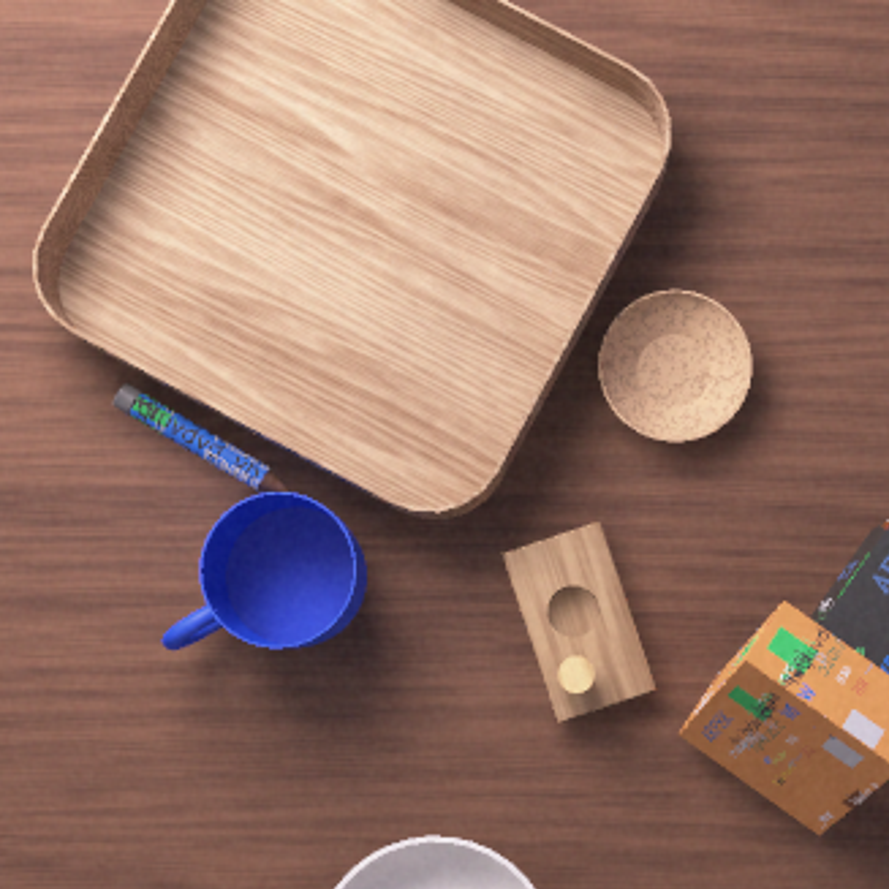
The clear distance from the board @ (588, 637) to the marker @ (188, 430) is 5 inches.
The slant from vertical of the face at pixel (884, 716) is 64°.
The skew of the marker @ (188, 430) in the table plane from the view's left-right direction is 31°.
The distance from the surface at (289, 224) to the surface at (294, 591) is 8 inches.
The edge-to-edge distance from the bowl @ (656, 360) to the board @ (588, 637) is 2 inches.
